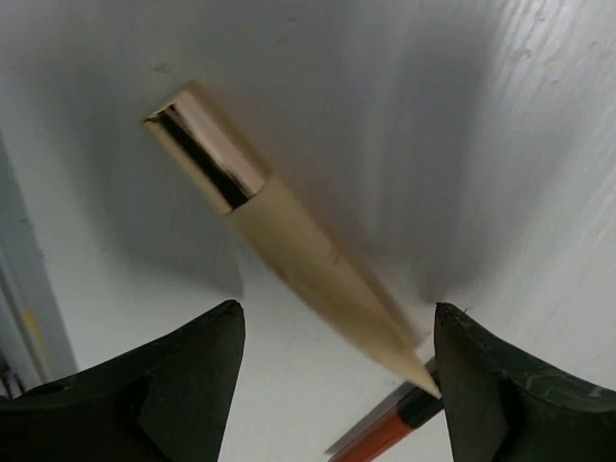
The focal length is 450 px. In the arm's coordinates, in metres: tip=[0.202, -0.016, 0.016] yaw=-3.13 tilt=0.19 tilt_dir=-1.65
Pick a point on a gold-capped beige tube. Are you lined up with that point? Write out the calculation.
Gold-capped beige tube: pixel (305, 263)
Where the gripper would land: (336, 311)
Offset right in the image ≈ -0.008 m
Offset up in the image ≈ 0.028 m
Image right, in the arm's axes = (cos(yaw), sin(yaw)) = (cos(-3.13), sin(-3.13)) = (-1.000, -0.012)
Image up, in the arm's axes = (-sin(yaw), cos(yaw)) = (0.012, -1.000)
Move = offset right × image right + offset up × image up = -0.008 × (-1.000, -0.012) + 0.028 × (0.012, -1.000) = (0.008, -0.028) m
Goal = tip + move = (0.202, -0.016) + (0.008, -0.028) = (0.210, -0.044) m
Distance to move = √(0.008² + (-0.028)²) = 0.029 m
Lined up (within 0.02 m)? 0.029 ≥ 0.02, so no
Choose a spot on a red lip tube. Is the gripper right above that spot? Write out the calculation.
Red lip tube: pixel (378, 438)
Where the gripper would land: (336, 311)
Offset right in the image ≈ 0.017 m
Offset up in the image ≈ -0.080 m
Image right, in the arm's axes = (cos(yaw), sin(yaw)) = (cos(-3.13), sin(-3.13)) = (-1.000, -0.012)
Image up, in the arm's axes = (-sin(yaw), cos(yaw)) = (0.012, -1.000)
Move = offset right × image right + offset up × image up = 0.017 × (-1.000, -0.012) + (-0.080) × (0.012, -1.000) = (-0.018, 0.080) m
Goal = tip + move = (0.202, -0.016) + (-0.018, 0.080) = (0.184, 0.064) m
Distance to move = √((-0.018)² + 0.080²) = 0.082 m
Lined up (within 0.02 m)? 0.082 ≥ 0.02, so no
